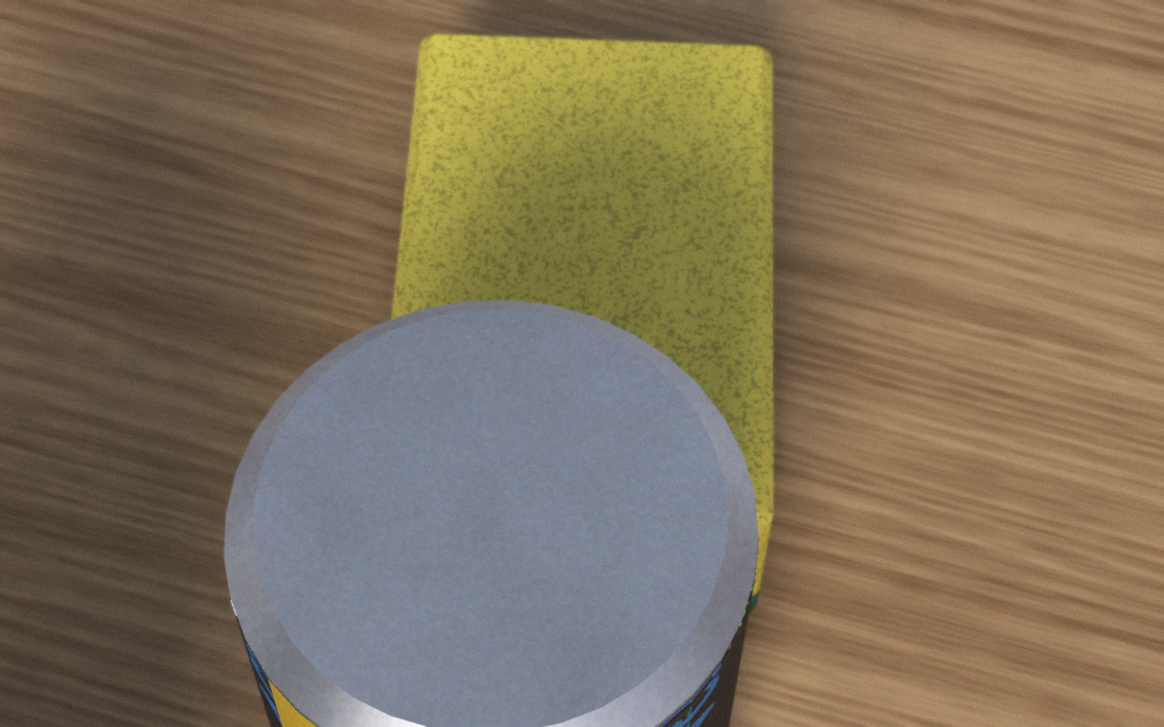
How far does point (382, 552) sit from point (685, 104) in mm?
165

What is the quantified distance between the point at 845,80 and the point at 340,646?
0.235m

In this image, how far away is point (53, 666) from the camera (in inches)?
15.07

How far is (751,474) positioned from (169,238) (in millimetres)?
138

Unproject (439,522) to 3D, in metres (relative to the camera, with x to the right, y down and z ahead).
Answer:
(-0.017, 0.019, 0.262)

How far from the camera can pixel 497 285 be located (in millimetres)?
380

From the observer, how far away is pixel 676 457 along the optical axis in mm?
267

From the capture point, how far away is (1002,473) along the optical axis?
1.326 feet

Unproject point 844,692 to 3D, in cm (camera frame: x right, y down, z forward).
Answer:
(4.6, 5.8, 38.1)

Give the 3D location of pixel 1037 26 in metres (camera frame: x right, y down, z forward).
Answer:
(0.097, -0.072, 0.460)

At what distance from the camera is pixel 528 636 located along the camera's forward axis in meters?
0.254

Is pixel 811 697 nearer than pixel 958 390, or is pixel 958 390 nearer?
pixel 811 697

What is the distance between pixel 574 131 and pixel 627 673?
167mm

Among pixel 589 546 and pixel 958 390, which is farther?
pixel 958 390

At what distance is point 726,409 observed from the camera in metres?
0.368

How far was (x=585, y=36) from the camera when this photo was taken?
458 mm

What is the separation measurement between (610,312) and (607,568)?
12.4cm

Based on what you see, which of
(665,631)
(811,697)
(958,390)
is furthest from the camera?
(958,390)

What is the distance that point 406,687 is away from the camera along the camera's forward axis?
0.251 m

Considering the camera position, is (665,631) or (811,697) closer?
(665,631)

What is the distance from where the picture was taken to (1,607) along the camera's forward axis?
38.9cm

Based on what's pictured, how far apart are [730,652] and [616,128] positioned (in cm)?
15.8

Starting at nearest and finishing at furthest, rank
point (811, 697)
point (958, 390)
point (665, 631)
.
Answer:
point (665, 631)
point (811, 697)
point (958, 390)
